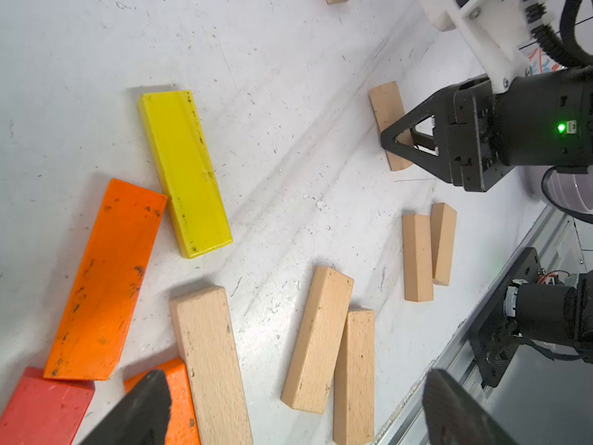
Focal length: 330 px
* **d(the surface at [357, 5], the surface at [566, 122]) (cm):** 19.9
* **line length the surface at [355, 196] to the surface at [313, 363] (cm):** 12.8
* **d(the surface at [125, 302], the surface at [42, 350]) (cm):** 4.0
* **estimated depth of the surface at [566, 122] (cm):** 19.0
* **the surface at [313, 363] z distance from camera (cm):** 23.1
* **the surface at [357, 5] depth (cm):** 29.6
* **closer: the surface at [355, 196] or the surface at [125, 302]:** surface at [125, 302]
